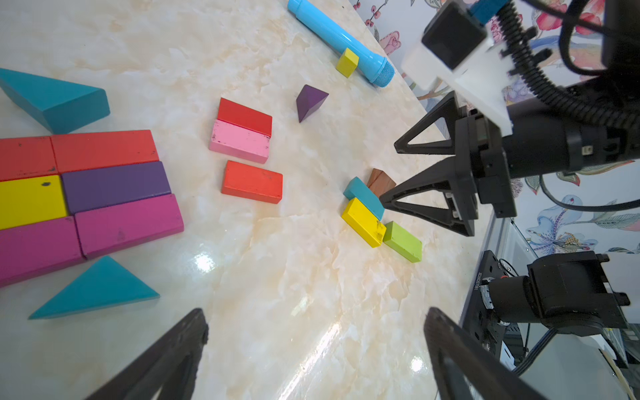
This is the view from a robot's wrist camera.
[request] Guess how far the red brick seen at <245, 116> is from the lens. Give it in cm. Digits only.
[reply] 25.6
[request] Measure longest side of the orange brick seen at <252, 182>. Give it in cm. Digits only.
[reply] 5.9
[request] Width of the orange brick seen at <252, 182> please. Give it in cm. Digits only.
[reply] 3.3
[request] Which is at less depth: the teal wedge seen at <55, 100> or the pink brick seen at <240, 142>?
[reply] teal wedge
[request] Depth to the orange brick seen at <252, 182>, please. Give it in cm. Digits only.
[reply] 22.8
